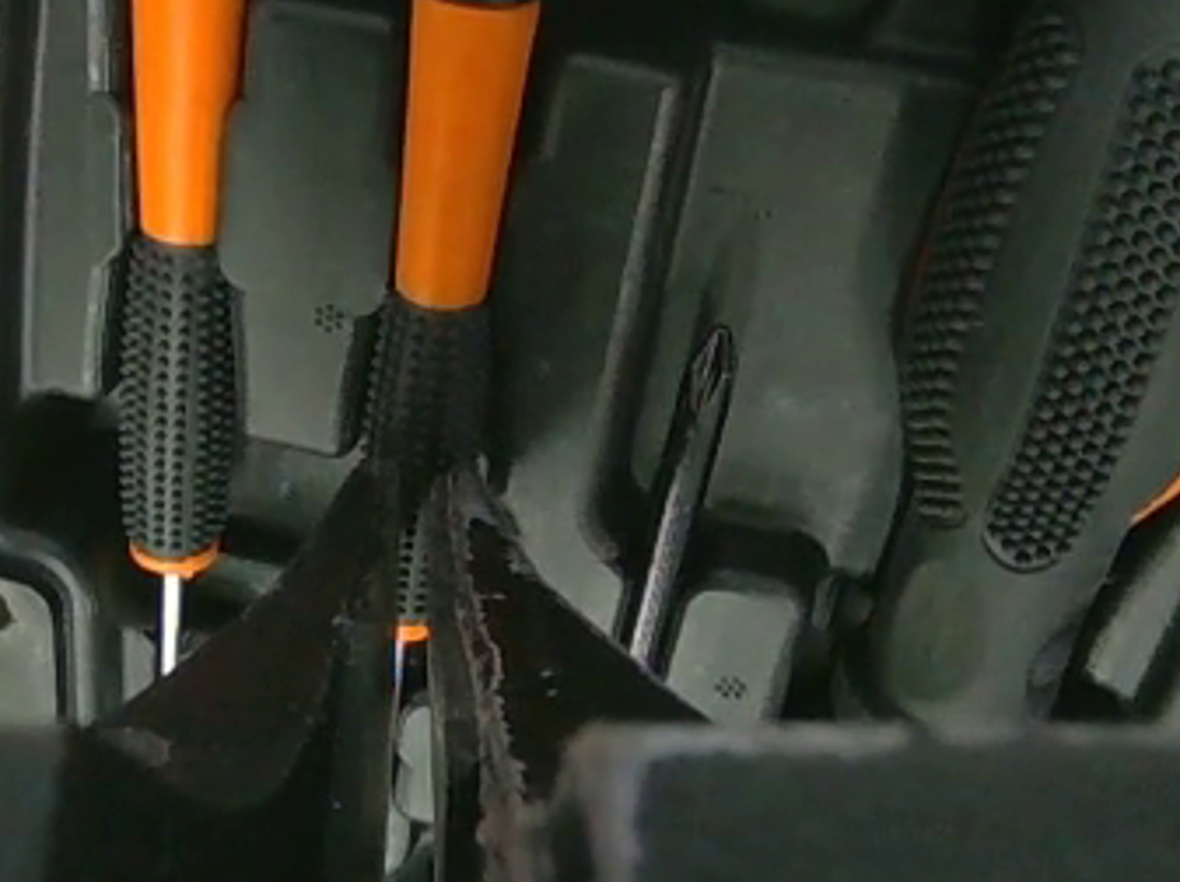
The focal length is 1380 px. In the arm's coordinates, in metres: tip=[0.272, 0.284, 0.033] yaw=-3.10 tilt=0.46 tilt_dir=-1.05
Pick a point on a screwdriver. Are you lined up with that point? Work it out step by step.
Screwdriver: pixel (1129, 190)
Going straight down, the gripper lands at: (470, 360)
Offset right in the image ≈ 0.063 m
Offset up in the image ≈ 0.041 m
Image right, in the arm's axes = (cos(yaw), sin(yaw)) = (cos(-3.10), sin(-3.10)) = (-0.999, -0.042)
Image up, in the arm's axes = (-sin(yaw), cos(yaw)) = (0.042, -0.999)
Move = offset right × image right + offset up × image up = 0.063 × (-0.999, -0.042) + 0.041 × (0.042, -0.999) = (-0.061, -0.044) m
Goal = tip + move = (0.272, 0.284) + (-0.061, -0.044) = (0.211, 0.240) m
Distance to move = √((-0.061)² + (-0.044)²) = 0.075 m
Lined up (within 0.02 m)? 0.075 ≥ 0.02, so no
